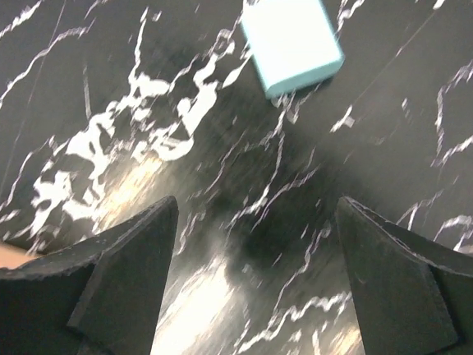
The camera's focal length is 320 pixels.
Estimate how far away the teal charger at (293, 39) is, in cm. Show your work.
Physical span ≈ 4.2 cm
Edge pixels: (253, 55), (331, 26)
Apparent span = √((331 - 253)² + (55 - 26)²) = 83 px
Depth = focal length · physical span / apparent span = 320 · 4.2 / 83 = 16.2 cm
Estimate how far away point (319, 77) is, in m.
0.177
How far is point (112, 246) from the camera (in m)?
0.087
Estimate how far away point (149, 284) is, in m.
0.110
